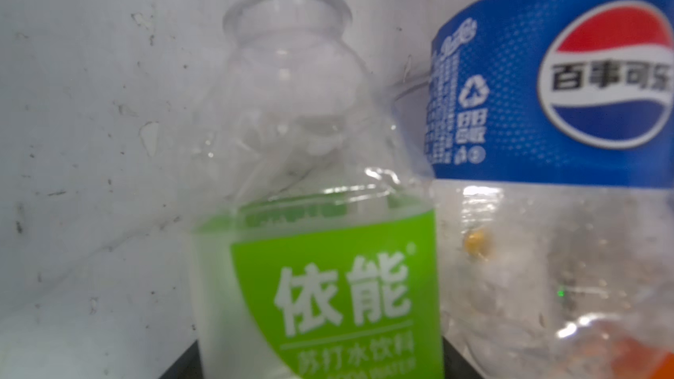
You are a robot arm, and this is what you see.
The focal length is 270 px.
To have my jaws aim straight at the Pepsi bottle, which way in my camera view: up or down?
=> Up
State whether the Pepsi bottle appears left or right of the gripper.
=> Right
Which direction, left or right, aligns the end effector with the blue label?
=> Right
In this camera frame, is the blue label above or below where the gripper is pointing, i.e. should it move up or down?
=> Up
